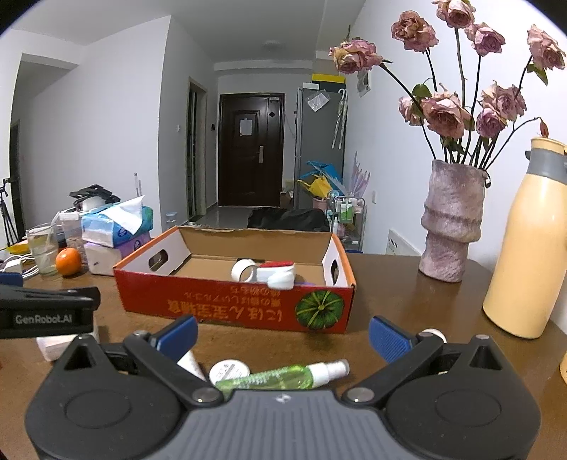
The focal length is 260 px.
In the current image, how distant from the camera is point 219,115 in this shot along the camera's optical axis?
4039 millimetres

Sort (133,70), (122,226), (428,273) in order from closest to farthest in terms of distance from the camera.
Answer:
(122,226)
(428,273)
(133,70)

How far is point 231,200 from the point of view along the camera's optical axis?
15.083 ft

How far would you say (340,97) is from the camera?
8.190 ft

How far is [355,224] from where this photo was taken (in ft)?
6.337

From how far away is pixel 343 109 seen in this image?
8.290 feet

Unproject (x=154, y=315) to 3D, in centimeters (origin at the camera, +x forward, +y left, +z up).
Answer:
(33.0, 18.1, -8.3)

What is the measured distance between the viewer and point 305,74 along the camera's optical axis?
374.4 centimetres

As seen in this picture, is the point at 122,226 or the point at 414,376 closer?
the point at 414,376

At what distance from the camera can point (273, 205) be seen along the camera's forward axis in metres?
4.628

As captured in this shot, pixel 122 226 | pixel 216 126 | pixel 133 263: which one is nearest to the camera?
pixel 133 263

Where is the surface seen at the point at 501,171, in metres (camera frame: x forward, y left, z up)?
(0.530, -0.614, 0.237)

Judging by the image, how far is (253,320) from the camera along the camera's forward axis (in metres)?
0.318

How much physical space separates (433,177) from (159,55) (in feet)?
9.483

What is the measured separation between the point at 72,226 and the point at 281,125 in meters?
4.295

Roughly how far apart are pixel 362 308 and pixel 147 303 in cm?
31.0

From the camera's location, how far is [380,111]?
1.533 m

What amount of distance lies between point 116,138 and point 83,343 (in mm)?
3029

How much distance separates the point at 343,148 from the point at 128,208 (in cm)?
269.6

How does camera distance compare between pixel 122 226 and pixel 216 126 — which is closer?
pixel 122 226

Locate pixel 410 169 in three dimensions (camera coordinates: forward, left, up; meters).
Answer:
(1.159, -0.629, 0.427)

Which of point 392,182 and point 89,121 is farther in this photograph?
point 89,121

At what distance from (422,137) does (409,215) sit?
0.392 m
